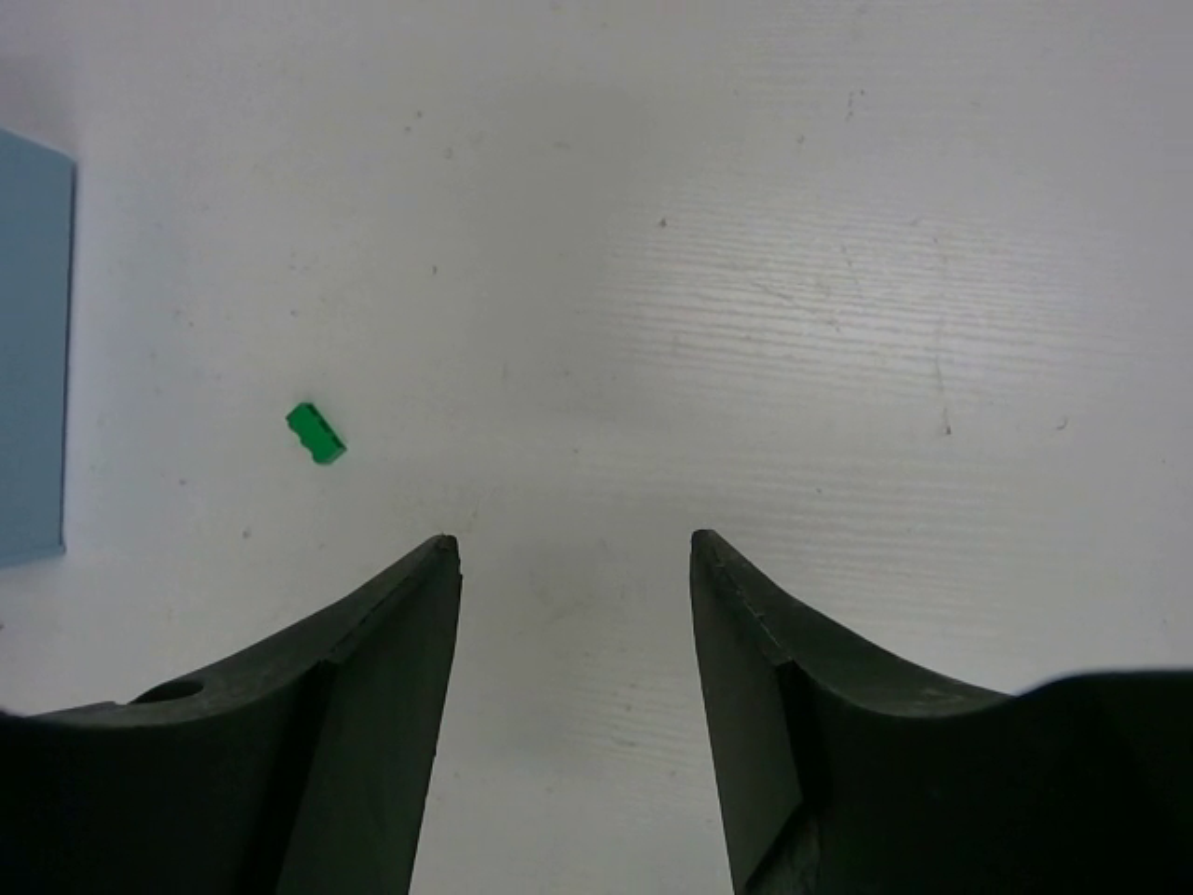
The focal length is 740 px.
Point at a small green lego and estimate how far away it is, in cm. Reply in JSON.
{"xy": [308, 424], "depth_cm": 28.2}
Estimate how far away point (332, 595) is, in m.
0.291
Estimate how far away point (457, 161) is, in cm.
27.4
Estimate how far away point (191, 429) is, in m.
0.296
